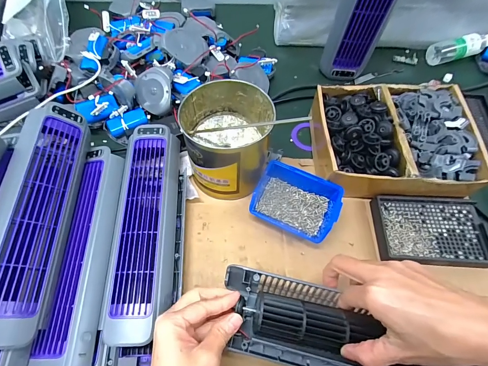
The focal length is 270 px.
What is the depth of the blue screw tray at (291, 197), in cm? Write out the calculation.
Edge pixels: (257, 185), (337, 220)
Actual size ~ 12.7 cm
Size in pixels = sqrt((337 - 257)**2 + (220 - 185)**2) = 87 px
Depth = focal length * actual size / size in pixels = 270 * 12.7 / 87 = 39.4 cm
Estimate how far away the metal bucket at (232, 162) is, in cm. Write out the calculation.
Edge pixels: (226, 79), (226, 200)
Actual size ~ 17.8 cm
Size in pixels = 200 - 79 = 121 px
Depth = focal length * actual size / size in pixels = 270 * 17.8 / 121 = 39.7 cm
